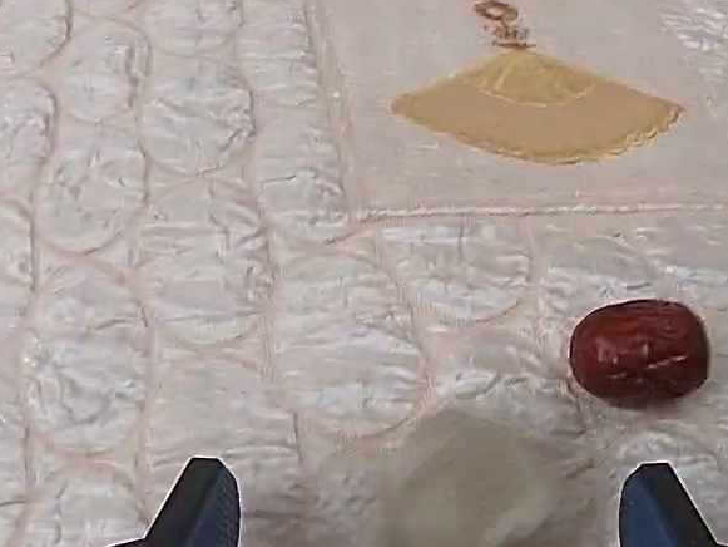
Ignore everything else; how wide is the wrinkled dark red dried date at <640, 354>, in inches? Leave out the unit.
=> 1.1
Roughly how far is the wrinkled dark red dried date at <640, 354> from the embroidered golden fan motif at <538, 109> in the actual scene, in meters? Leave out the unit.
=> 0.083
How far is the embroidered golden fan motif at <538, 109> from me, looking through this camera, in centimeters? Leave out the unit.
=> 19.7
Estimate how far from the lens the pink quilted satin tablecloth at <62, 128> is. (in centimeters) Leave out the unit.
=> 18.6
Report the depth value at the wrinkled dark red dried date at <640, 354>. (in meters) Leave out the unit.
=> 0.140
